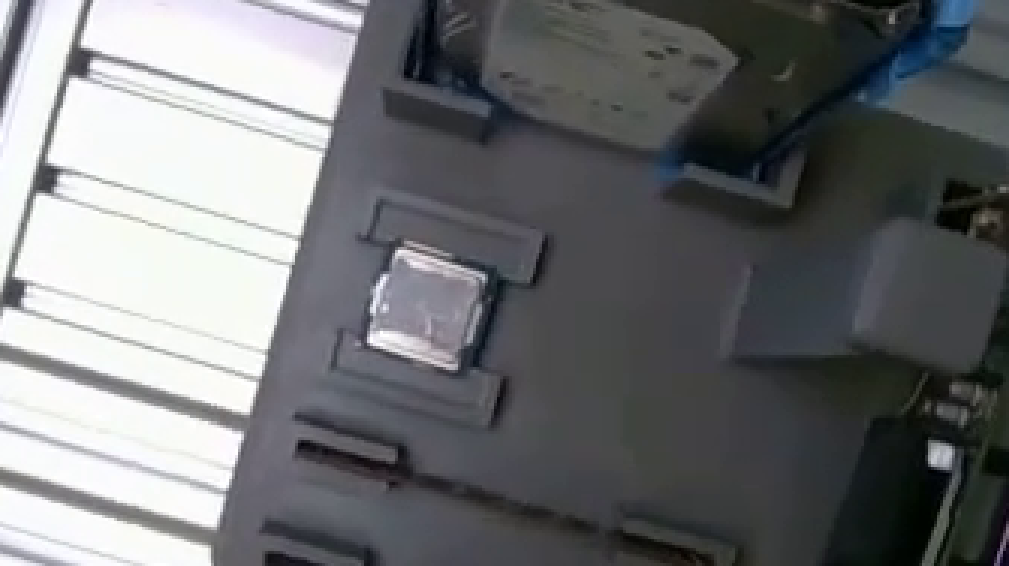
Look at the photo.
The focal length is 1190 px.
would the processor chip located at (426, 299) be more than 8 cm across
Yes or no?
Answer:
no
